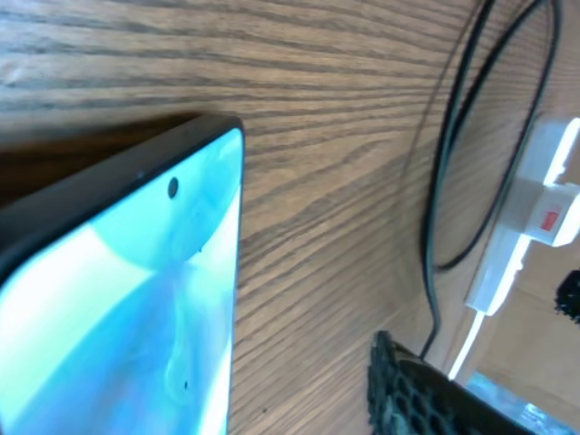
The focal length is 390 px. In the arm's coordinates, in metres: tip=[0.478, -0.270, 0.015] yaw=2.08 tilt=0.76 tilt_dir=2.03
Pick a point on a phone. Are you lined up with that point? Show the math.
Phone: at (67, 320)
Spot straight below the gripper: (212, 331)
Error right in the picture ≈ -0.036 m
Error up in the picture ≈ 0.034 m
Picture right, in the arm's axes = (cos(yaw), sin(yaw)) = (cos(2.08), sin(2.08)) = (-0.487, 0.873)
Picture up, in the arm's axes = (-sin(yaw), cos(yaw)) = (-0.873, -0.487)
Move = error right × picture right + error up × picture up = -0.036 × (-0.487, 0.873) + 0.034 × (-0.873, -0.487) = (-0.012, -0.048) m
New position = tip + move = (0.478, -0.270) + (-0.012, -0.048) = (0.466, -0.318) m
Distance to move = √((-0.012)² + (-0.048)²) = 0.049 m
Lined up (within 0.02 m)? 0.049 ≥ 0.02, so no
